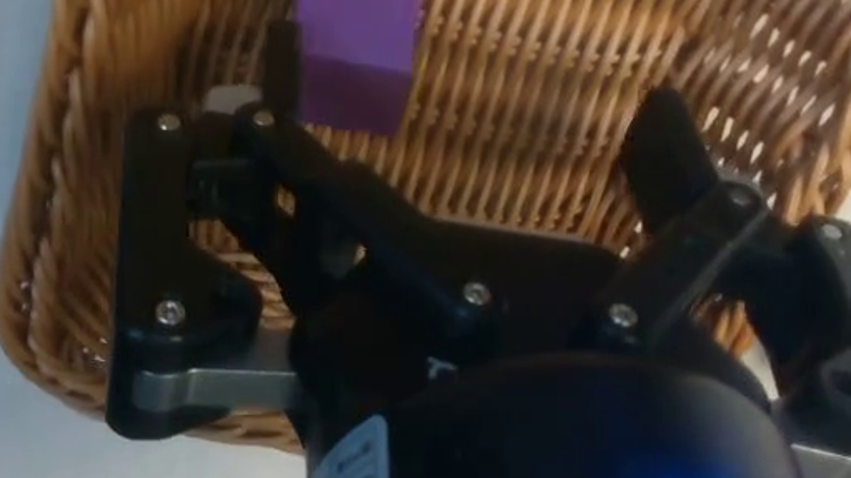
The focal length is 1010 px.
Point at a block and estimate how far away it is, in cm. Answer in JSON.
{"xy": [358, 15], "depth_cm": 24.5}
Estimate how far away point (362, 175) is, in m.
0.162
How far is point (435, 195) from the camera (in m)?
0.300
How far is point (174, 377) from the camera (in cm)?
14.5
